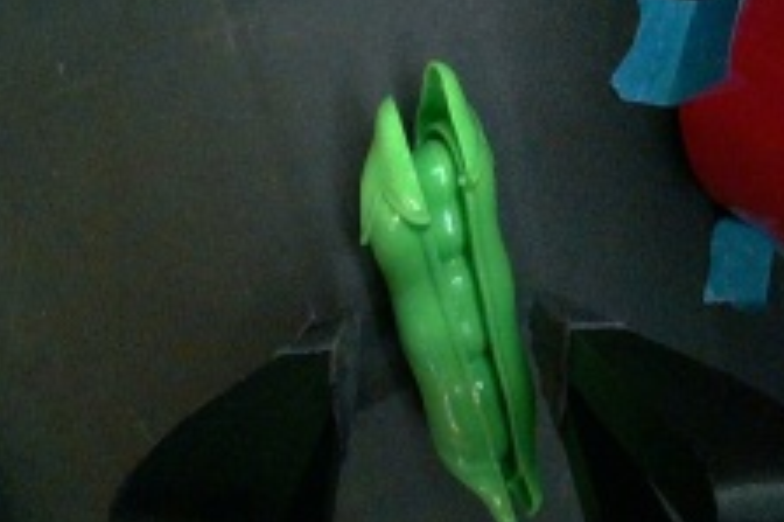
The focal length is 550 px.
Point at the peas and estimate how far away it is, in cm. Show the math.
Position in the image: (435, 225)
Edge pixels: (392, 312), (513, 291)
Span in the image = √((513 − 392)² + (312 − 291)²) = 123 px
Real span ≈ 3.2 cm
Distance = focal length × real span / span in the image = 550 × 3.2 / 123 = 14.3 cm
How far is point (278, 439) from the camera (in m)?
0.084
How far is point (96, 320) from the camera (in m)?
0.145
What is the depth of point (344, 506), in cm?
16.4
